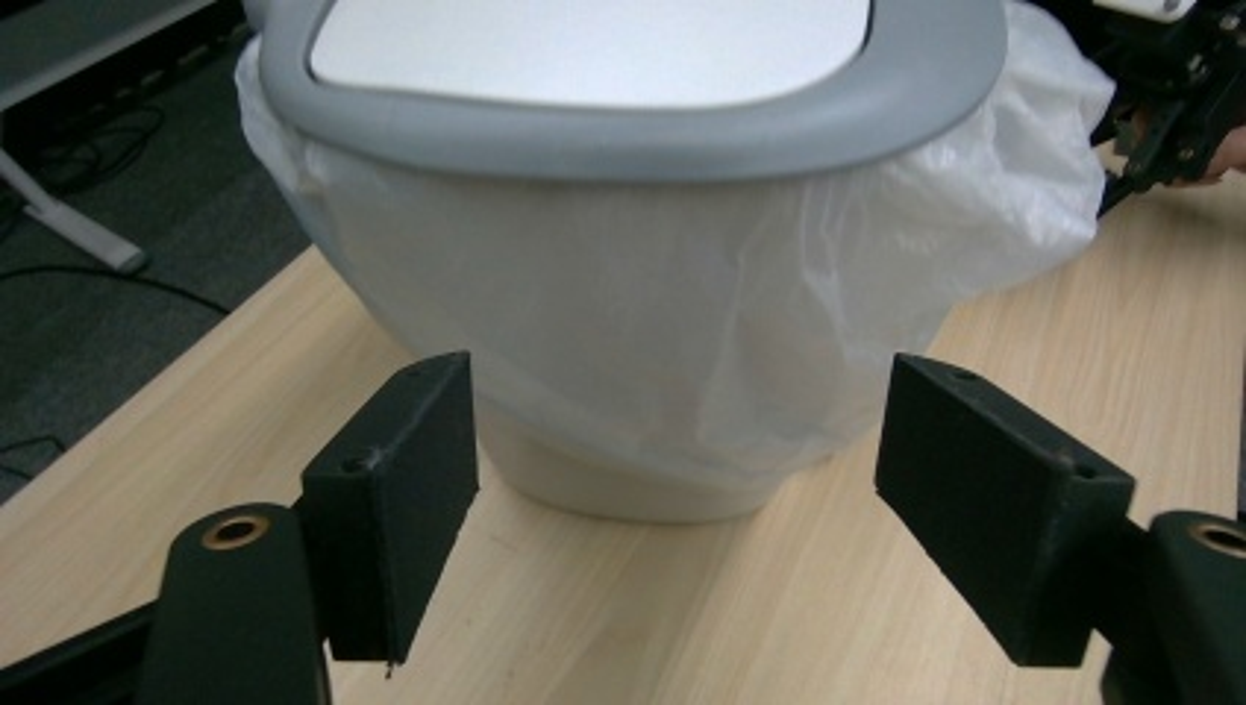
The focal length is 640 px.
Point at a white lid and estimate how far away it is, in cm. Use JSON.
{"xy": [647, 54], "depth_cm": 15.3}
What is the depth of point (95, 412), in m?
1.235
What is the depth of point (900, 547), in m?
0.331
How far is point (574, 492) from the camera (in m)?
0.329
